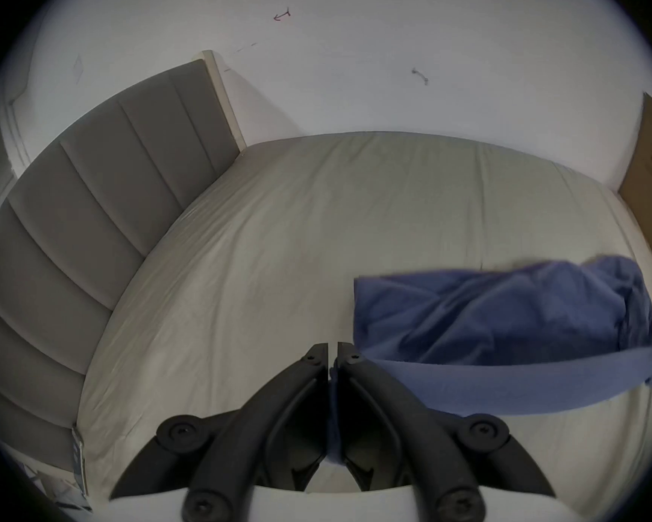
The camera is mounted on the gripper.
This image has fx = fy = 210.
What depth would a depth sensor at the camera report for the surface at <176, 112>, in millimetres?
372
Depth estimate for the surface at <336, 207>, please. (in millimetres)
333
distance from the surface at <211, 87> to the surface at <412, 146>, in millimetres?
606
